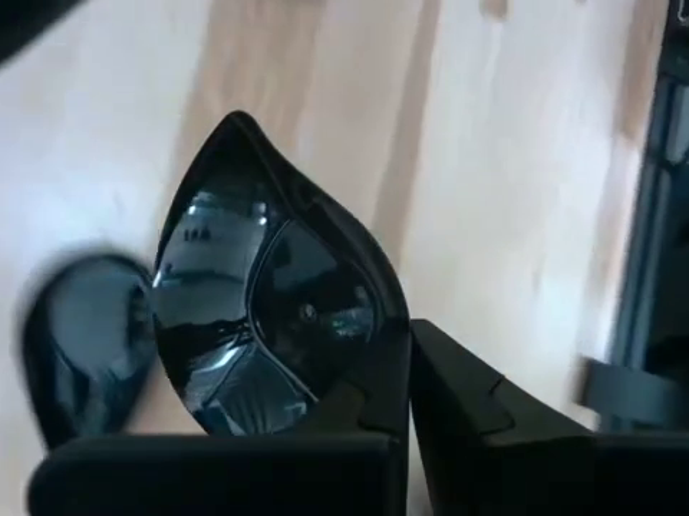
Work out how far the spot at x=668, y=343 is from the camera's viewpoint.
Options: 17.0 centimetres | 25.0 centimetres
25.0 centimetres
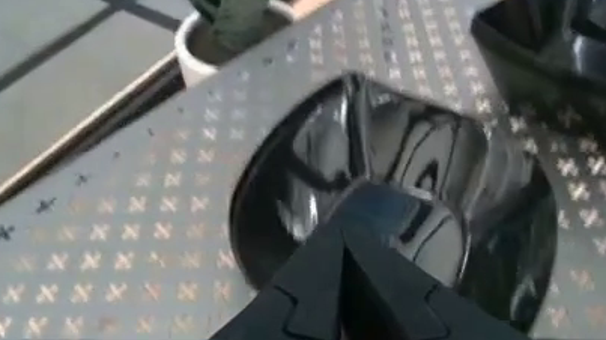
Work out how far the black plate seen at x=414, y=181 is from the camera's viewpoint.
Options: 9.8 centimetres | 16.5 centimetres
16.5 centimetres
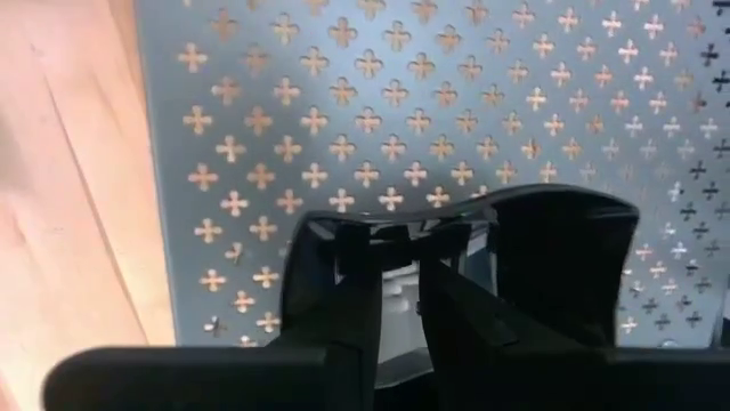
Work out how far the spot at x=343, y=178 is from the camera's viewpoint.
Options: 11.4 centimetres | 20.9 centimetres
11.4 centimetres
